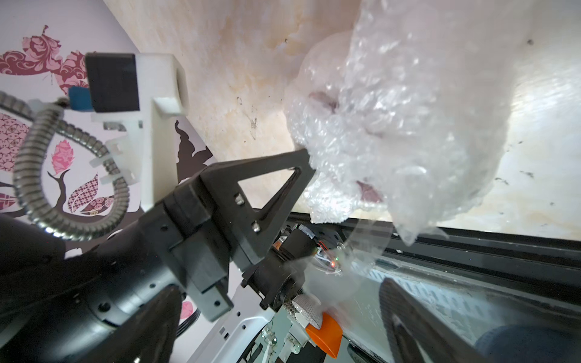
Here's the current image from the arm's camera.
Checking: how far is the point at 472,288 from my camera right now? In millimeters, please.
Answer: 218 millimeters
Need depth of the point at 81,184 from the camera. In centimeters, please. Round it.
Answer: 49 centimeters
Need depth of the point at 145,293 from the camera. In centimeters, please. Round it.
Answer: 12 centimeters
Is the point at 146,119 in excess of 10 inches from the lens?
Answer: no
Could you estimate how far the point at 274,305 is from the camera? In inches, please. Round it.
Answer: 13 inches
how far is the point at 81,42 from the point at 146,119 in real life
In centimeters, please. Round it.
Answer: 65 centimeters
